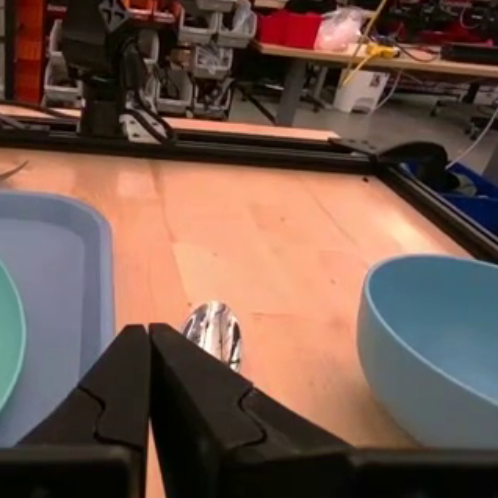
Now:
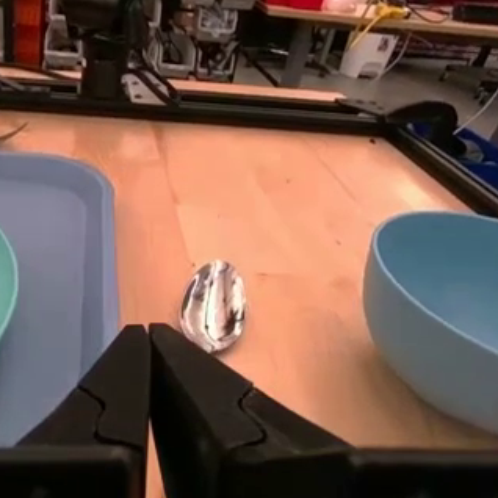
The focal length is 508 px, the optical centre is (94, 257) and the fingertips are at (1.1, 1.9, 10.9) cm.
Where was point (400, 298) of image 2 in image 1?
[391, 341]
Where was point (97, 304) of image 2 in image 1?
[96, 340]
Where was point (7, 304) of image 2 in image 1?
[9, 345]
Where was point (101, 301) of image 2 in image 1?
[99, 338]
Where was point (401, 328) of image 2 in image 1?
[394, 371]
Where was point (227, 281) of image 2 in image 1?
[223, 322]
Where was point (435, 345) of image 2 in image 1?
[427, 391]
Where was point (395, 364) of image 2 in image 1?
[390, 407]
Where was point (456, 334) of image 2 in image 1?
[447, 379]
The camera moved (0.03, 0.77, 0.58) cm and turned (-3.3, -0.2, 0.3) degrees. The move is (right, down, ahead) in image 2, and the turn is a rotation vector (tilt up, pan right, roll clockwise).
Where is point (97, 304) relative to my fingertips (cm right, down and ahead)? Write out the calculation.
Match in image 1: (96, 340)
Lens distortion: small
With the camera's turn undone = (96, 340) rotated by (3.3, 0.2, -0.3) degrees = (98, 310)
Disparity in y = 310 − 304 = 6 px, too small to triangulate
Depth by eye ≈ 31.0 cm
Right of the camera = (x − centre x) × depth ÷ focal length = (97 − 94) × 31.0 ÷ 508 = 0.2 cm
Down from the camera = (y − centre y) × depth ÷ focal length = (304 − 257) × 31.0 ÷ 508 = 2.9 cm
Offset = (right, down, depth) − fingertips = (0.2, 2.9, 31.0) − (1.1, 1.9, 10.9) = (-0.9, 1.0, 20.1) cm
Between the fingers? no
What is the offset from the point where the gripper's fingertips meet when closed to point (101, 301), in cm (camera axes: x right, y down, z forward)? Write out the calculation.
Match in image 1: (99, 338)
Lens distortion: small
With the camera's turn undone = (99, 338) rotated by (3.3, 0.2, -0.3) degrees = (101, 308)
Disparity in y = 308 − 301 = 7 px, too small to triangulate
Depth by eye ≈ 30.7 cm
Right of the camera = (x − centre x) × depth ÷ focal length = (101 − 94) × 30.7 ÷ 508 = 0.4 cm
Down from the camera = (y − centre y) × depth ÷ focal length = (301 − 257) × 30.7 ÷ 508 = 2.7 cm
Offset = (right, down, depth) − fingertips = (0.4, 2.7, 30.7) − (1.1, 1.9, 10.9) = (-0.7, 0.8, 19.8) cm
Between the fingers? no
